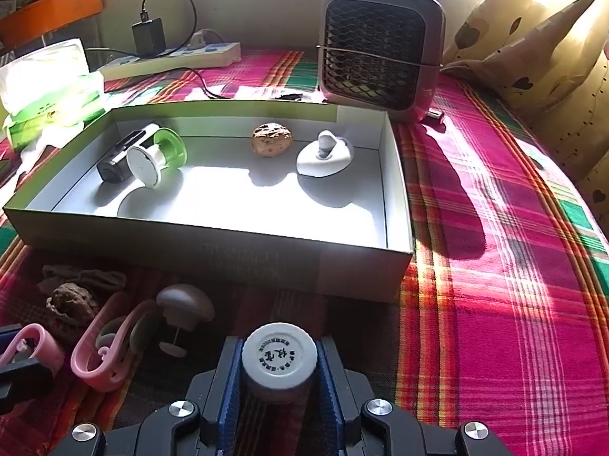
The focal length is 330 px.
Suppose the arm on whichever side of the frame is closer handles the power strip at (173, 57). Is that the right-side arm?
No.
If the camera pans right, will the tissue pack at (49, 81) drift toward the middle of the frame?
No.
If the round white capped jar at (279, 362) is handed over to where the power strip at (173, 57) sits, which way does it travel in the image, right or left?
Left.
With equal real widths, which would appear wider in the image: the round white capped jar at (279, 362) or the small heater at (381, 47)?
The round white capped jar.
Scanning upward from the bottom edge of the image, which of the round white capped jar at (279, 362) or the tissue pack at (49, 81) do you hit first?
The round white capped jar.
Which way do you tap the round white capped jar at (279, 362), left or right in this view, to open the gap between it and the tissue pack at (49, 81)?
Right.
